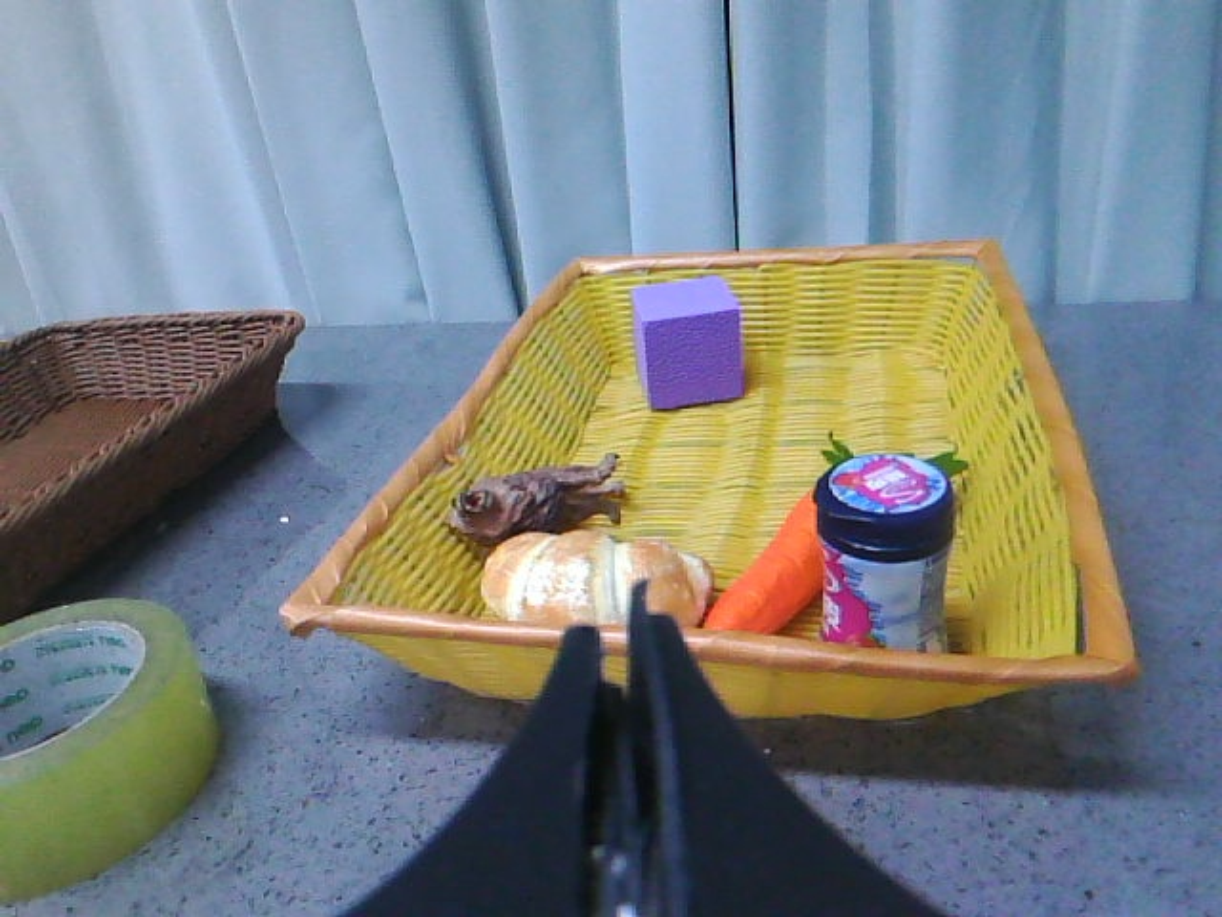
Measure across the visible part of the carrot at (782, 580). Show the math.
Real size ≈ 2.8 cm
Endpoints: (755, 558), (810, 603)
Size in pixels = sqrt((810 - 755)^2 + (603 - 558)^2) = 71 px
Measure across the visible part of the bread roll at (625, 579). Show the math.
Real size ≈ 9.6 cm
Endpoints: (480, 579), (713, 579)
Size in pixels = 713 - 480 = 233 px
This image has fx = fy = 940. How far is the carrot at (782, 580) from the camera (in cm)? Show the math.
Depth = focal length * real size / size in pixels = 940 * 2.8 / 71 = 37.1 cm
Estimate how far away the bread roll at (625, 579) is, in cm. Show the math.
Depth = focal length * real size / size in pixels = 940 * 9.6 / 233 = 38.7 cm
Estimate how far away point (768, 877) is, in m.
0.065
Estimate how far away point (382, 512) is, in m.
0.414
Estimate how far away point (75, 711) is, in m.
0.404
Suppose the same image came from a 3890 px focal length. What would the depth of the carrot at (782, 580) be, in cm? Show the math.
Depth = focal length * real size / size in pixels = 3890 * 2.8 / 71 = 153.4 cm
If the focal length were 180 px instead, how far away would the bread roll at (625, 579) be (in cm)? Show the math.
Depth = focal length * real size / size in pixels = 180 * 9.6 / 233 = 7.4 cm
